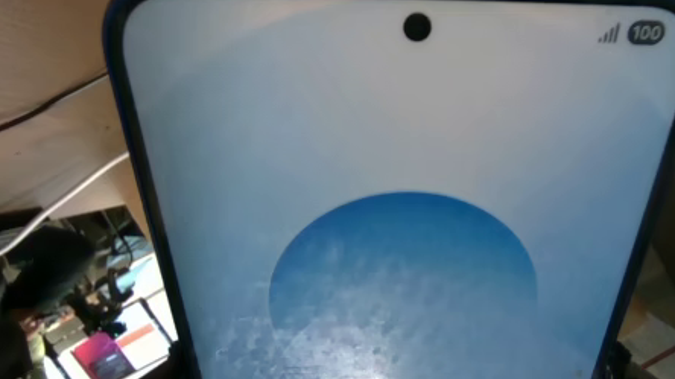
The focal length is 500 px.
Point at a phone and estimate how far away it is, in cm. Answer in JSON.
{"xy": [403, 137], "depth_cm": 6.5}
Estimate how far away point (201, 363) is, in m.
0.083
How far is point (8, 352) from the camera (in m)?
0.491
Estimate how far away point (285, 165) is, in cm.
6.6
